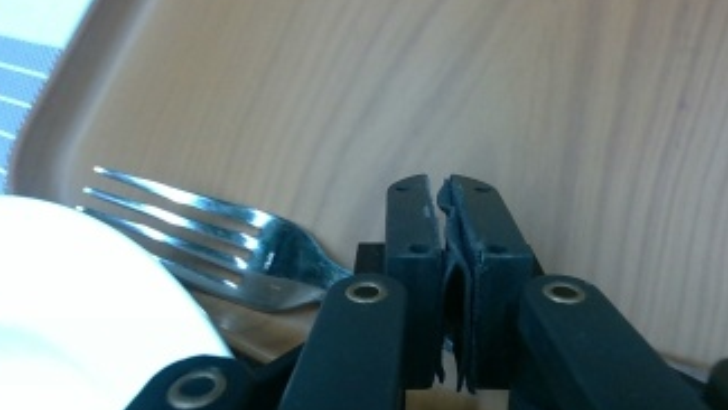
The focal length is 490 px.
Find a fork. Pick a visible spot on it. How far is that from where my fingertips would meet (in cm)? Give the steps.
Where the fingertips would meet: pixel (427, 216), depth ≈ 10.8 cm
Fork: pixel (265, 267), depth ≈ 12.5 cm
Forward = object depth − fingertip depth = 12.5 − 10.8 = 1.7 cm
Right of the fingertips ≈ -4.1 cm
Down from the fingertips ≈ 1.2 cm
Total distance = √(forward² + right² + down²) = √(1.7² + (-4.1)² + 1.2²) = 4.6 cm
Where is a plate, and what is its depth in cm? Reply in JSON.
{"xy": [63, 317], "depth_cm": 10.9}
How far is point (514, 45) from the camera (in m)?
0.123
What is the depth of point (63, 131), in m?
0.157
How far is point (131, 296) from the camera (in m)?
0.100
